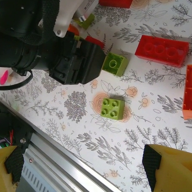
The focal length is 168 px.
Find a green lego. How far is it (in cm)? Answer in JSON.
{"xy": [113, 108], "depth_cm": 26.7}
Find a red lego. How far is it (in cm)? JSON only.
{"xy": [162, 51], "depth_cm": 23.1}
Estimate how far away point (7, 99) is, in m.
0.486
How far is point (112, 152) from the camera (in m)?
0.278
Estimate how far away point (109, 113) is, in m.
0.264
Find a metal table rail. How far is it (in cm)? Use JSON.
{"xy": [67, 157], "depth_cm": 33.3}
